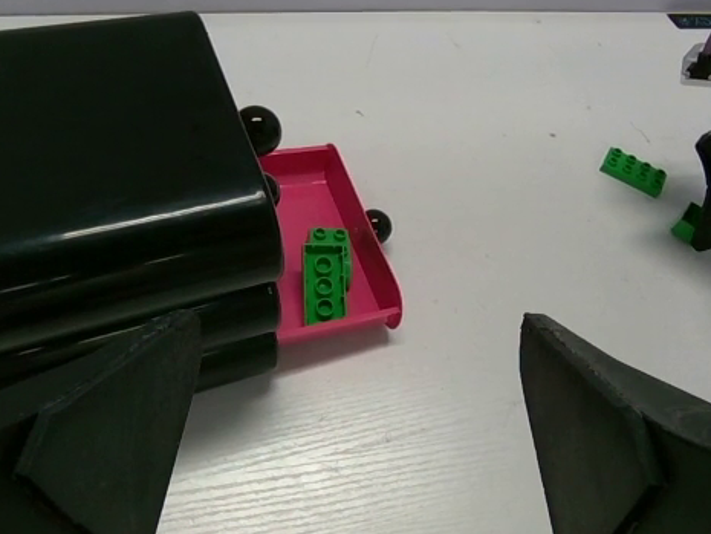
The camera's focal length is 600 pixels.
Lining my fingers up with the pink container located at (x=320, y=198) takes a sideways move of 4.7cm to the left.
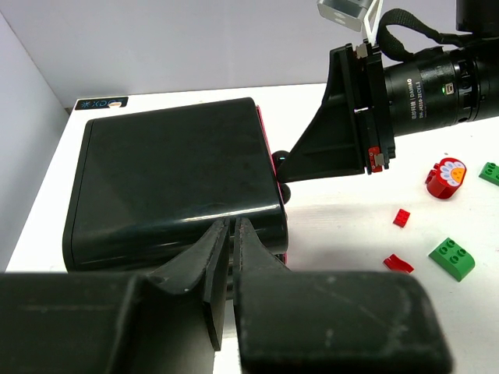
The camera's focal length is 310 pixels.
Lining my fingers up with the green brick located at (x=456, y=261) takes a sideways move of 28.2cm to the right.
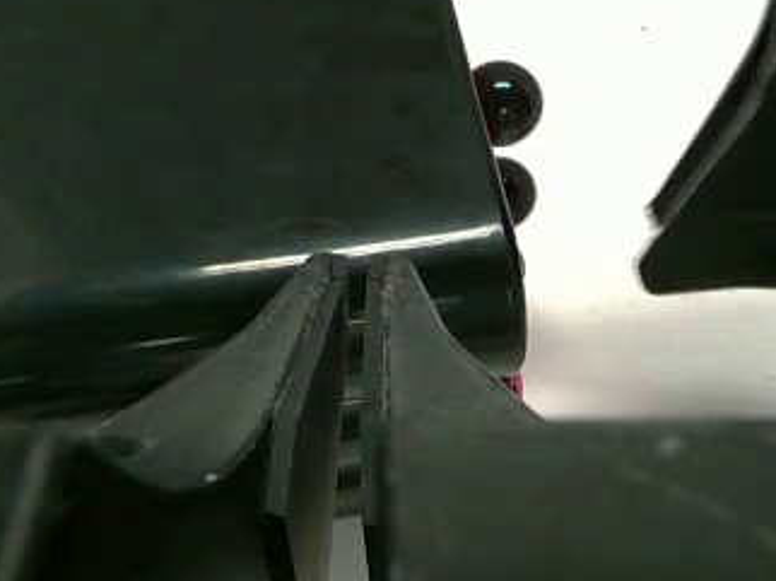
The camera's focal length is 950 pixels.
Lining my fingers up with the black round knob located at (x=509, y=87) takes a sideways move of 4.6cm to the right.
